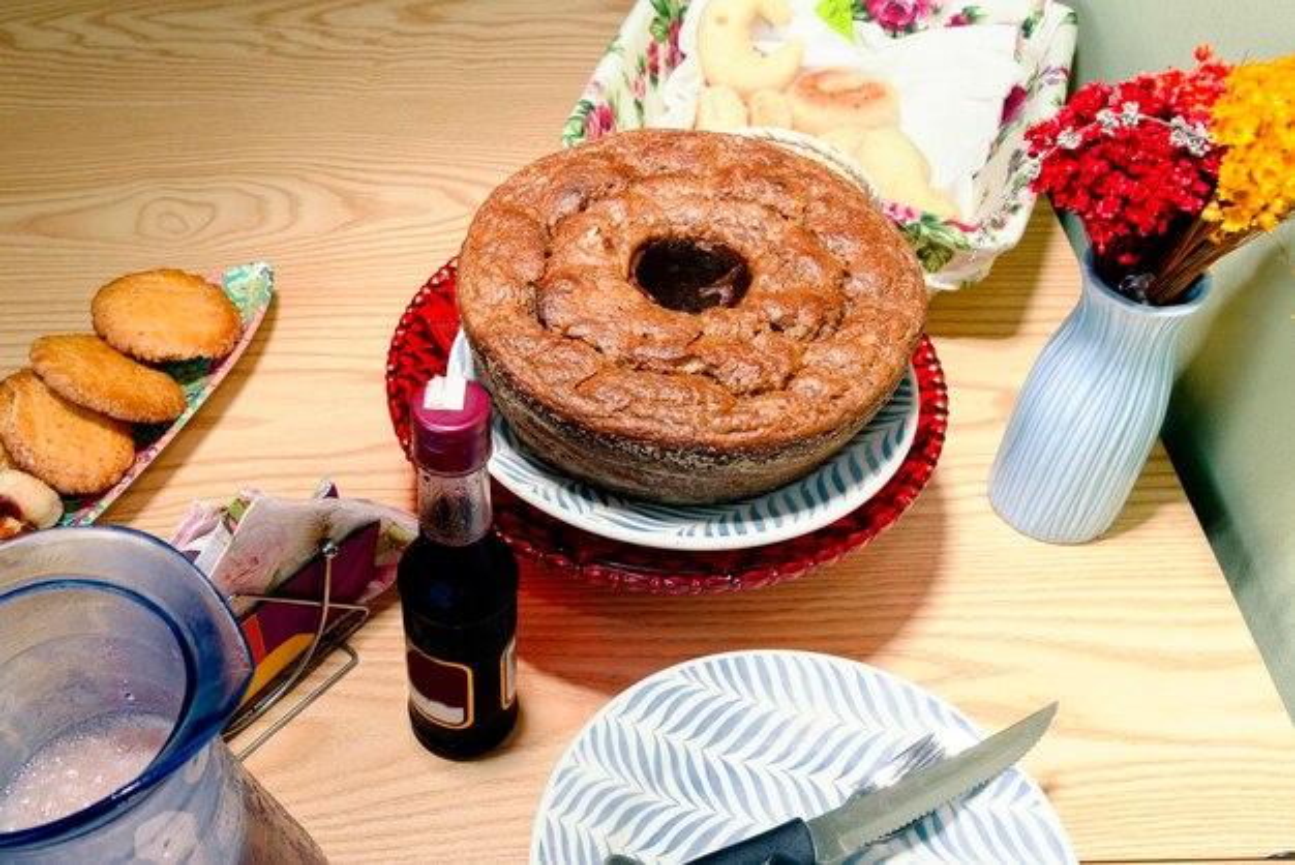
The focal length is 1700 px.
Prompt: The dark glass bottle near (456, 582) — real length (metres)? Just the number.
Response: 0.174

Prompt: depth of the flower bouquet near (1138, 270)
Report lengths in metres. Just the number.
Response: 0.888

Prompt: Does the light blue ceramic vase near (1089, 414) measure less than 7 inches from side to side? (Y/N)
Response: Y

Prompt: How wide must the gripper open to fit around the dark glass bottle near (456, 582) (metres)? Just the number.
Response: 0.054

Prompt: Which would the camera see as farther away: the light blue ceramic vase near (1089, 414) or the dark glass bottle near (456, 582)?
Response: light blue ceramic vase

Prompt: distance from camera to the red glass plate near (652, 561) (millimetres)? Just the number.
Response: 879

